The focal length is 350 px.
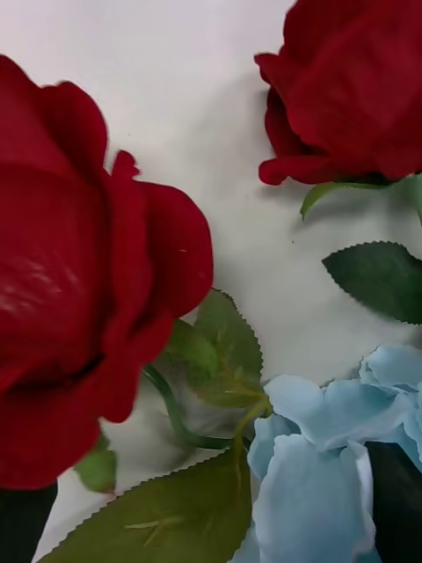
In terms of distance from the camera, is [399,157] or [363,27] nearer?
[363,27]

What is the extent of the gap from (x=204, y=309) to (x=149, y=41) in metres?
0.097

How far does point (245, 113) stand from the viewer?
0.131 metres

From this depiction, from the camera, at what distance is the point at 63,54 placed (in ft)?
0.369

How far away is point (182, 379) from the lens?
0.134 metres

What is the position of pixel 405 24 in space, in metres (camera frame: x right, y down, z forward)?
(0.044, -0.058, 0.077)

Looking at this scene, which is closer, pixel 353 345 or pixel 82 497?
pixel 82 497

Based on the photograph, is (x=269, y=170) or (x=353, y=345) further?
(x=353, y=345)

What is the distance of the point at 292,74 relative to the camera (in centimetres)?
9.6

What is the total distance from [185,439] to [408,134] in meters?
0.131

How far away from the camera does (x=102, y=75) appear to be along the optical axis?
11.6cm

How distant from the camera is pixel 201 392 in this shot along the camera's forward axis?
13.6cm

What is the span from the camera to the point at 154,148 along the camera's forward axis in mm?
123

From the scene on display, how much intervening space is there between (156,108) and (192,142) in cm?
1.7

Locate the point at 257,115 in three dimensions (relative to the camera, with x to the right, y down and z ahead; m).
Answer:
(0.018, -0.064, 0.132)

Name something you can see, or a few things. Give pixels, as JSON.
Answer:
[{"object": "red flower", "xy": [79, 290]}]

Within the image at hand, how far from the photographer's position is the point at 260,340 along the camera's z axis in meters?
0.143

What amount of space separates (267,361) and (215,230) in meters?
0.059
